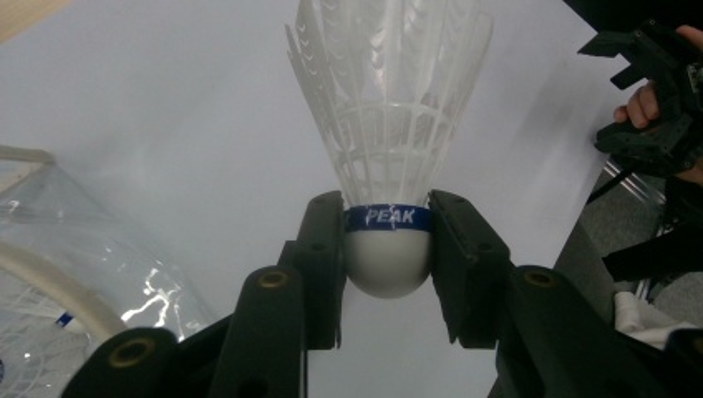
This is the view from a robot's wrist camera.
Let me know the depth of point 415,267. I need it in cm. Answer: 9.3
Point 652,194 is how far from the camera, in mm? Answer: 1384
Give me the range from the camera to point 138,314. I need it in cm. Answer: 26.6
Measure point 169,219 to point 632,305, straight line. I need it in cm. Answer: 58.6
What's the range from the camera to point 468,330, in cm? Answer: 7.9
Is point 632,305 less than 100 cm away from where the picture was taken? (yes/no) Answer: Yes
